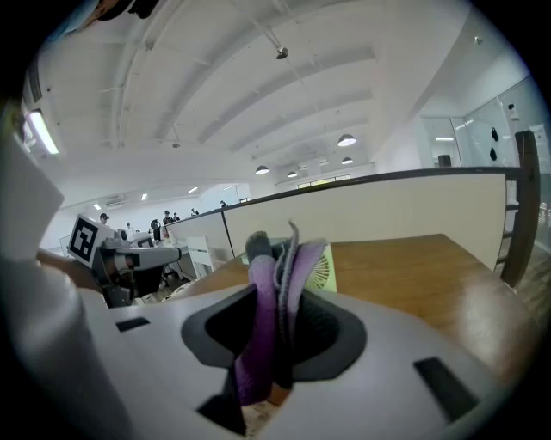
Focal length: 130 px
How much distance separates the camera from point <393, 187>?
~1.4 feet.
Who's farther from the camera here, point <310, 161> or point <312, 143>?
Point <310, 161>.
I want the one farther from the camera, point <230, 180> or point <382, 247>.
Point <230, 180>.
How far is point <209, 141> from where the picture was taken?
~12.6 feet.
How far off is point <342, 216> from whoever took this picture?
~1.8 feet.
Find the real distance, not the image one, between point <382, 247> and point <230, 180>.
~18.0 feet.
